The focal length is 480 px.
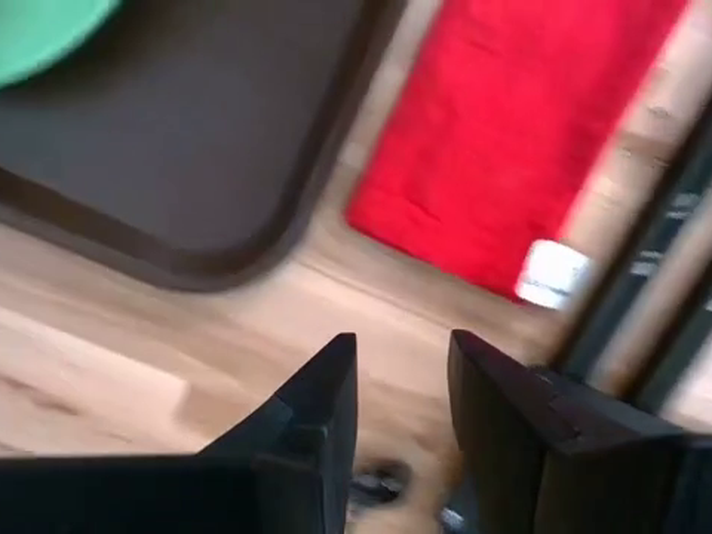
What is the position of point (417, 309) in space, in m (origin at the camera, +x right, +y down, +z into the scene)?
(0.038, 0.026, 0.297)

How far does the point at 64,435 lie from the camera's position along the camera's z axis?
308 mm

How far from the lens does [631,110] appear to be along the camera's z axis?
0.272 metres

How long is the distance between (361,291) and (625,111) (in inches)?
7.07

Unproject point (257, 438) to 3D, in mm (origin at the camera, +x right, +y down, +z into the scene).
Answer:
(-12, 22, 61)

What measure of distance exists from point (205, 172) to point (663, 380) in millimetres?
304

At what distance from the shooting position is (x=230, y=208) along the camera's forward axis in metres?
0.275

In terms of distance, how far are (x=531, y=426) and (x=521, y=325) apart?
0.254 metres

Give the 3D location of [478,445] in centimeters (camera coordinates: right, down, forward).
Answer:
(2.1, 3.1, 8.3)

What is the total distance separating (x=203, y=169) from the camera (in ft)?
0.886

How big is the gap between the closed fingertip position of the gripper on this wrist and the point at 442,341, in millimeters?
201

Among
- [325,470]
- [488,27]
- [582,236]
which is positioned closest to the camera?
[325,470]

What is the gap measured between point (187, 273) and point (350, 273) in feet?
0.313

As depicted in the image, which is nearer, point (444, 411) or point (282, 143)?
point (282, 143)

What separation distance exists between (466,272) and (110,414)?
9.53 inches

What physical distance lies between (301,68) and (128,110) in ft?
0.321

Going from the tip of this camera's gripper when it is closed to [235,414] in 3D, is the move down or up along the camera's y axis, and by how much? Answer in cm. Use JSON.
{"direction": "down", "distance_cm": 7.7}

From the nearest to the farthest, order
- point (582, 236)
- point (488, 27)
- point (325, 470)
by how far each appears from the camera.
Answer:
point (325, 470)
point (488, 27)
point (582, 236)

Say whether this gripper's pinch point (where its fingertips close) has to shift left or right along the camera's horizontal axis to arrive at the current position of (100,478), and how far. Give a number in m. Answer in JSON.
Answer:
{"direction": "left", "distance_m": 0.029}

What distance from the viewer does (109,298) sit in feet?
0.943

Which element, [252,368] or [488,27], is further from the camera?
[252,368]

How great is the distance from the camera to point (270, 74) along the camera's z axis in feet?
0.854

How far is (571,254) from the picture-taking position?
284mm

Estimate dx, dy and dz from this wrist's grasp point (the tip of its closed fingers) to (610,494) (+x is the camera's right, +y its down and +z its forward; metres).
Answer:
(0.015, 0.004, -0.062)

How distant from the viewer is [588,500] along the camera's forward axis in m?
0.051

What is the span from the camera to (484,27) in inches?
9.93

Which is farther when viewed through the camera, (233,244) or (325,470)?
(233,244)
